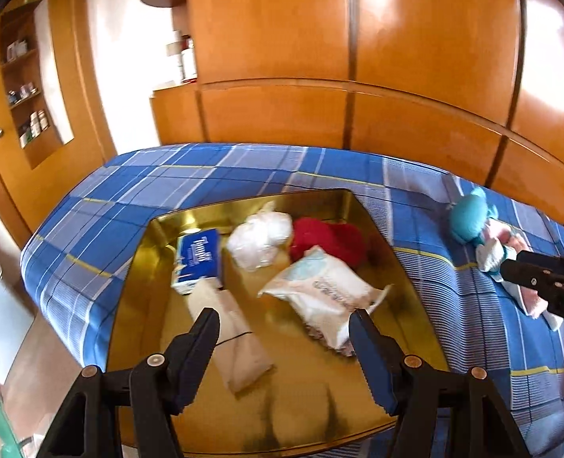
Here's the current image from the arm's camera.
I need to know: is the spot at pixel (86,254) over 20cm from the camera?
yes

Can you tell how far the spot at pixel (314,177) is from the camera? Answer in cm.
about 43.3cm

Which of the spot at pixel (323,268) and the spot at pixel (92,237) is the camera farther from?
the spot at pixel (92,237)

